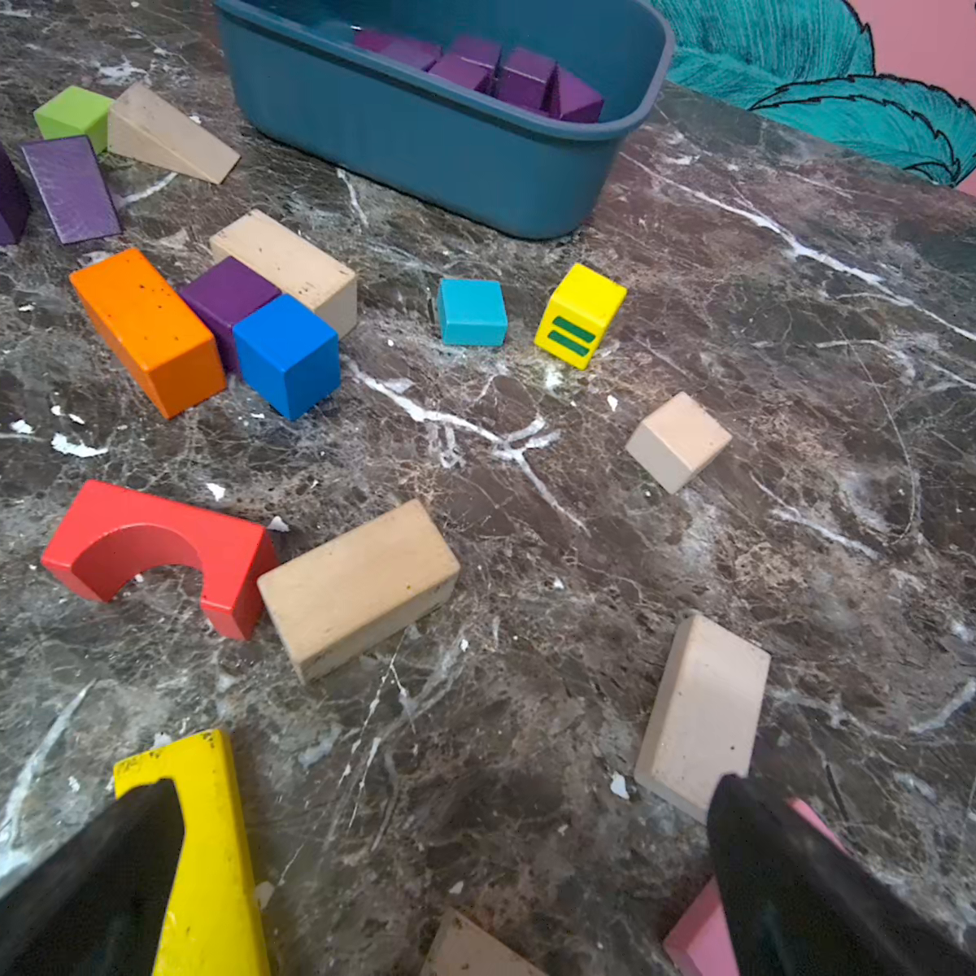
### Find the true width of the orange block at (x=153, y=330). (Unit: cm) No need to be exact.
3 centimetres.

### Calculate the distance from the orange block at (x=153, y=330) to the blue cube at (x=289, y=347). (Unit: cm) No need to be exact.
5 centimetres.

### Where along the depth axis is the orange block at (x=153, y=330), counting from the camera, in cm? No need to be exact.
21 centimetres.

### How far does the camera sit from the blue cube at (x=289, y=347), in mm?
215 millimetres.

